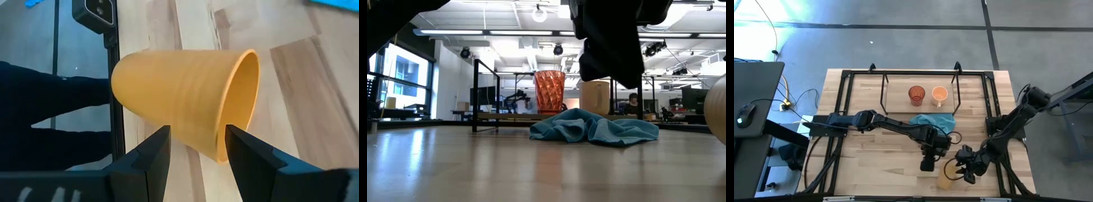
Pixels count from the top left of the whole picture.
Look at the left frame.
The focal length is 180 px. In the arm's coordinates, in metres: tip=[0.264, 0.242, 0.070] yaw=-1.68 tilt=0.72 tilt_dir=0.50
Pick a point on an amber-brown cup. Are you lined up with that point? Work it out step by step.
Amber-brown cup: at (179, 101)
Going straight down, the gripper lands at: (228, 135)
Gap right in the image ≈ -0.014 m
Gap up in the image ≈ 0.021 m
Image right, in the arm's axes = (cos(yaw), sin(yaw)) = (cos(-1.68), sin(-1.68)) = (-0.109, -0.994)
Image up, in the arm's axes = (-sin(yaw), cos(yaw)) = (0.994, -0.109)
Move = gap right · image right + gap up · image up = -0.014 · (-0.109, -0.994) + 0.021 · (0.994, -0.109) = (0.022, 0.012) m
New position = tip + move = (0.264, 0.242) + (0.022, 0.012) = (0.286, 0.254) m
Length of the move = √(0.022² + 0.012²) = 0.025 m
Lined up (within 0.02 m)? 0.025 ≥ 0.02, so no
